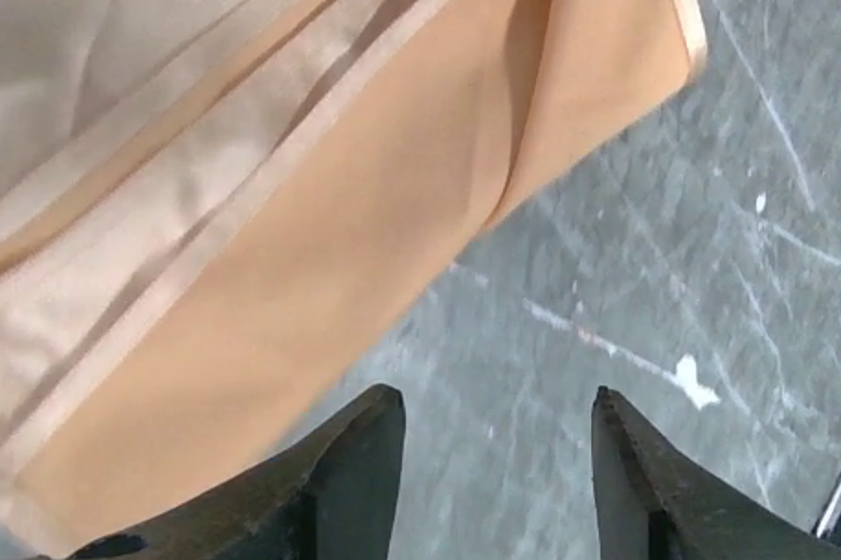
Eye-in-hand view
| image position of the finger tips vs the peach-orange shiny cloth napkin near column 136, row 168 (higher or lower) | lower |
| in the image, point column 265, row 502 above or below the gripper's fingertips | below |
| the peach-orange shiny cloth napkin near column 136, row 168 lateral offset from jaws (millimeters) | left by 107 |
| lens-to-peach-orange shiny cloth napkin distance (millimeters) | 226 |
